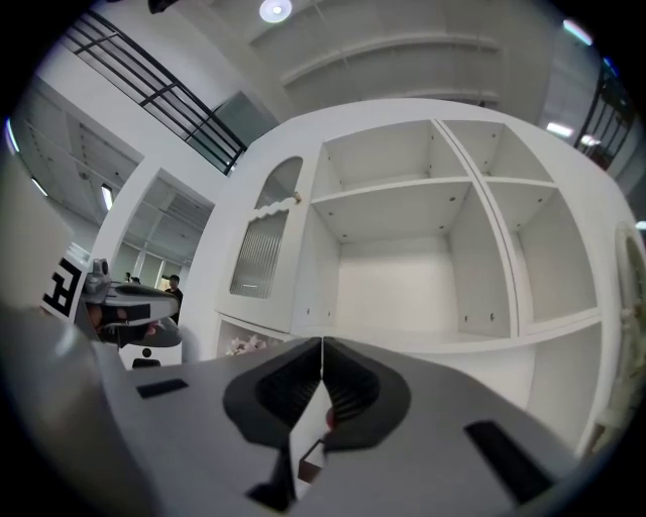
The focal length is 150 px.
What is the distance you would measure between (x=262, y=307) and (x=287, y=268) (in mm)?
104

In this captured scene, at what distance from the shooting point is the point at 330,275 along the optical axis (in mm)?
472

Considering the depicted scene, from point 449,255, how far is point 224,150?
286.6cm

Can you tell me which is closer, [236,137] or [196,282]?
[196,282]

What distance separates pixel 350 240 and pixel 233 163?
2461 millimetres

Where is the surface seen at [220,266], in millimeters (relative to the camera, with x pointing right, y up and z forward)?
(-754, -53, 987)

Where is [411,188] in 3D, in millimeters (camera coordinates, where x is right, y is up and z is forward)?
(192, 155, 291)

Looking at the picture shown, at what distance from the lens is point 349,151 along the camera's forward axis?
51.7 centimetres

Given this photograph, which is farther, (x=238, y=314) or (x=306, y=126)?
(x=306, y=126)

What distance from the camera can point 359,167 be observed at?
575mm

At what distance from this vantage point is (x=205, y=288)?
1.005 m

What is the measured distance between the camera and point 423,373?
0.166 ft

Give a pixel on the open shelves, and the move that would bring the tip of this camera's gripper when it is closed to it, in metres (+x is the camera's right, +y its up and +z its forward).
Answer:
(405, 263), offset (0.270, 0.039, 0.352)

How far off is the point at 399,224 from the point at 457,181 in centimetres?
19.9

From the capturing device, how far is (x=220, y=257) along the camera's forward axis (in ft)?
3.370

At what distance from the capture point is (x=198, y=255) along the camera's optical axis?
1.303 metres

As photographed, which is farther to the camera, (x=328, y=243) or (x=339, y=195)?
(x=328, y=243)

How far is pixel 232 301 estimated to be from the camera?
37.3 centimetres
